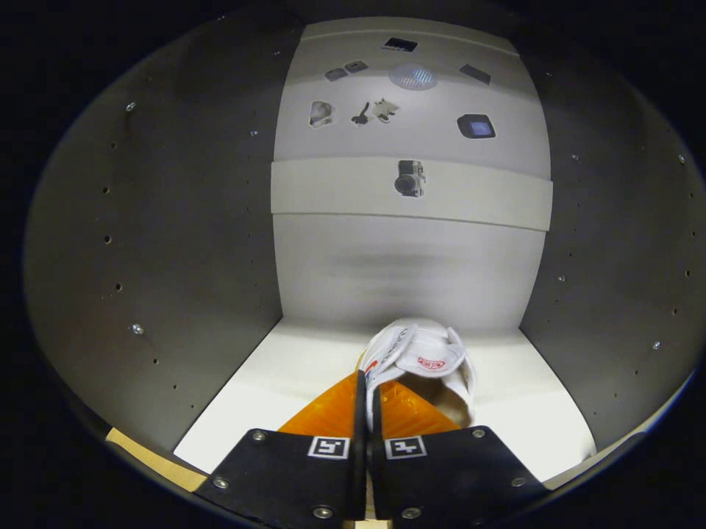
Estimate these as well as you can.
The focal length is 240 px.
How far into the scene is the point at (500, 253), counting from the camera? About 23.1 cm.
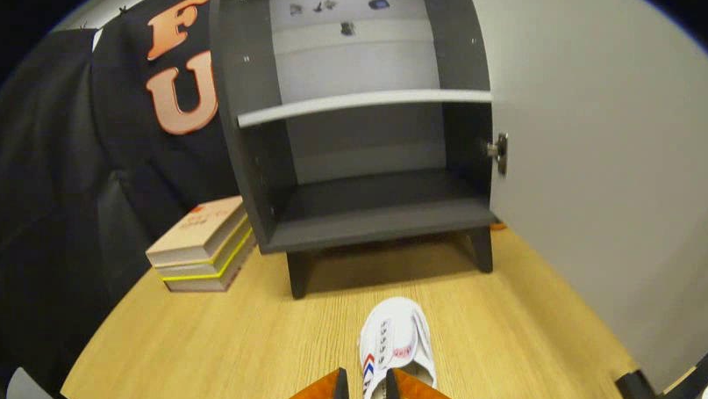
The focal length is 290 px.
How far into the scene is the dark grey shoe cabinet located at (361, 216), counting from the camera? About 40.5 cm.
